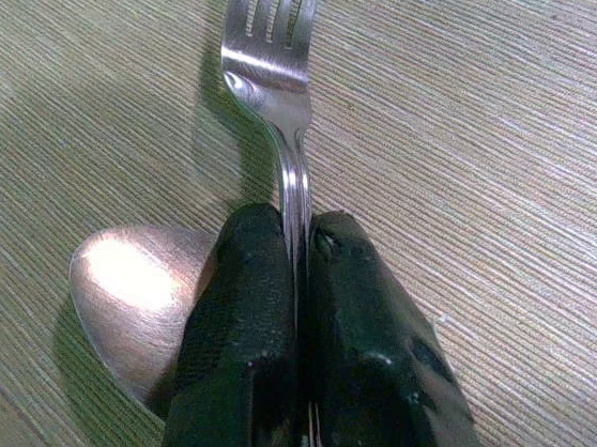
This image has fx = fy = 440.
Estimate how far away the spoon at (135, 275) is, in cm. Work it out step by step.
Actual span: about 3.3 cm
Opposite edges: (102, 361), (155, 226)
Apparent span = sqrt((155 - 102)^2 + (361 - 226)^2) = 145 px
Distance from the camera = focal length * actual span / apparent span = 440 * 3.3 / 145 = 10.0 cm
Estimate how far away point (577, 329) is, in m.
0.096
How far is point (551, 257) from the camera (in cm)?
10.3
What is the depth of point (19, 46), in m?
0.153
